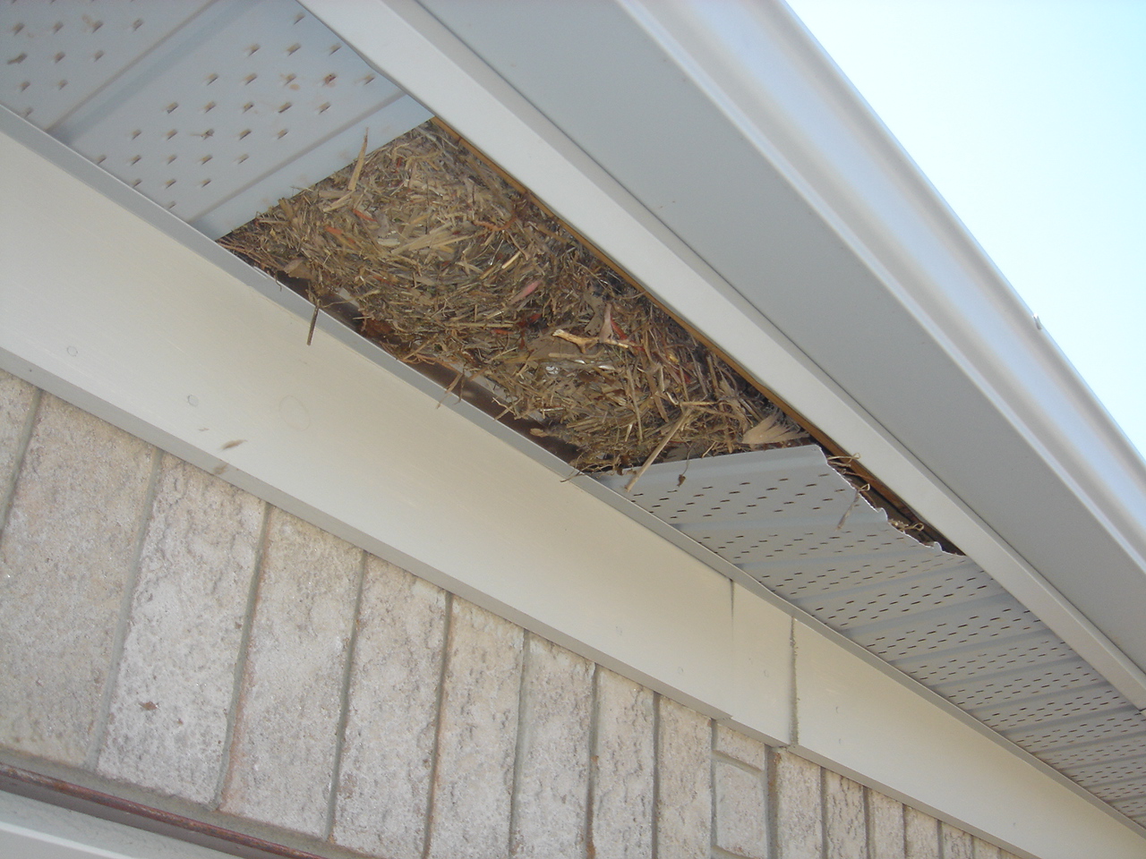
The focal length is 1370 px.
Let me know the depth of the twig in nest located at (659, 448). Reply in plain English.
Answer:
Approximately 1260mm.
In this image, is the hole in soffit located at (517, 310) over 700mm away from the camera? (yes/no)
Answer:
Yes
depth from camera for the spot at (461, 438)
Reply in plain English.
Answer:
The spot at (461, 438) sits about 1302mm away.
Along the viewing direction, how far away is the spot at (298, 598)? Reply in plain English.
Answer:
Looks like 1162mm.
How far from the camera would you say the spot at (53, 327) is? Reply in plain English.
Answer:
Maybe 1041mm.
